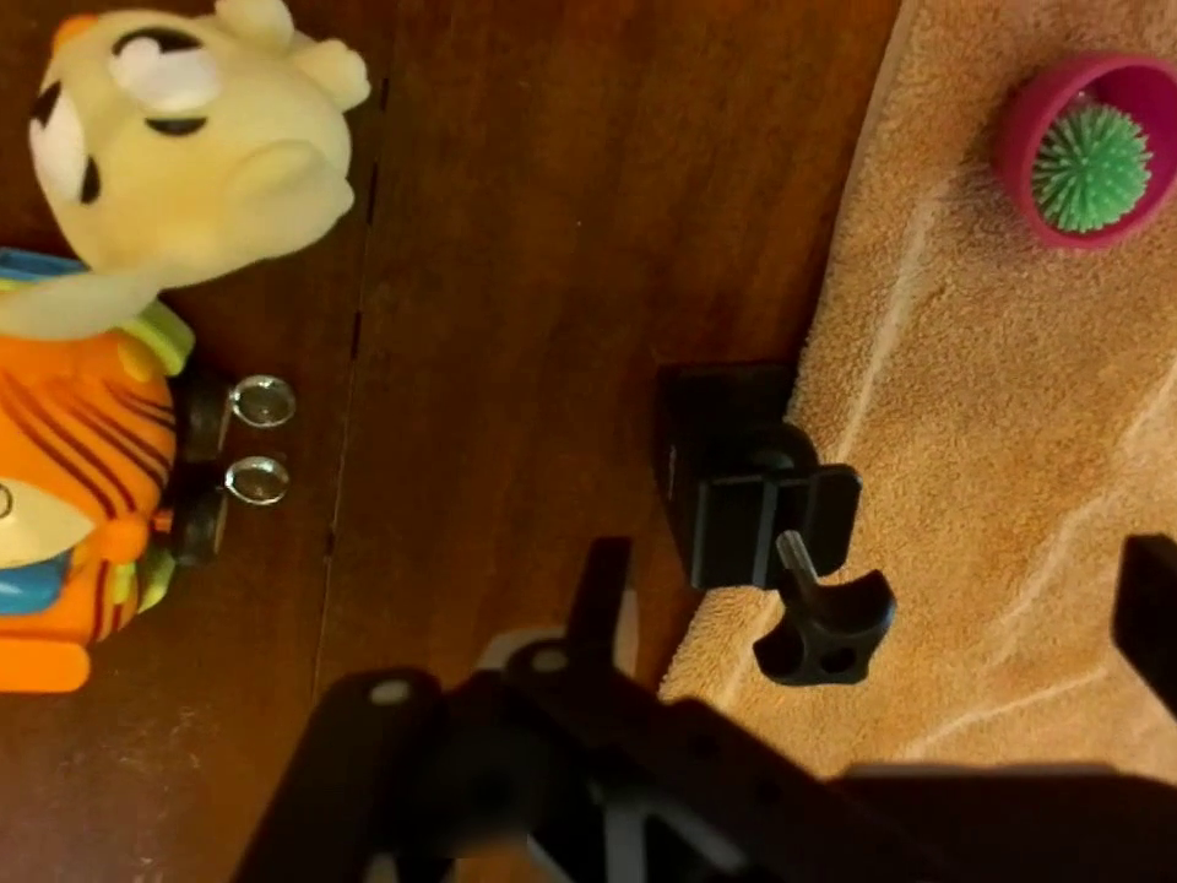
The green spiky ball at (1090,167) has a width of 4 cm.
